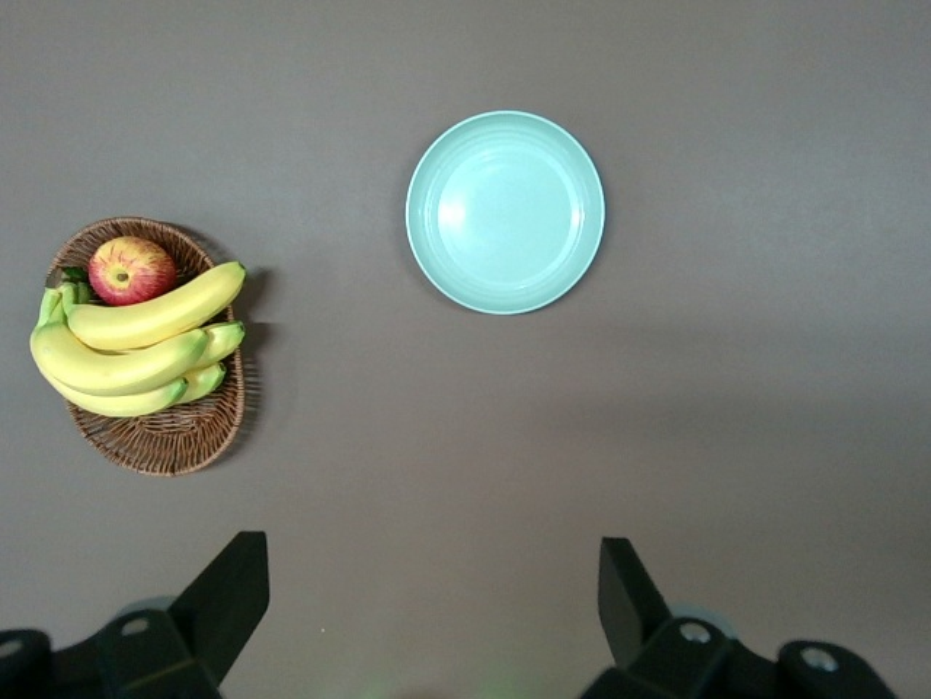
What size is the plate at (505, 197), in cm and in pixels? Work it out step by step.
True span ~ 19.9 cm
Edge pixels: (505, 111), (505, 313)
Span in pixels = 313 - 111 = 202 px
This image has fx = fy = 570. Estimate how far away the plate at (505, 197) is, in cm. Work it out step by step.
Depth = focal length * true span / span in pixels = 570 * 19.9 / 202 = 56.2 cm
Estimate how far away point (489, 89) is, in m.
0.566
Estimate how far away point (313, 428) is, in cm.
63.5
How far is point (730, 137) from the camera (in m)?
0.564
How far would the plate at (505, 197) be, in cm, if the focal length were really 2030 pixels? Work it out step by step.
Depth = focal length * true span / span in pixels = 2030 * 19.9 / 202 = 200.0 cm
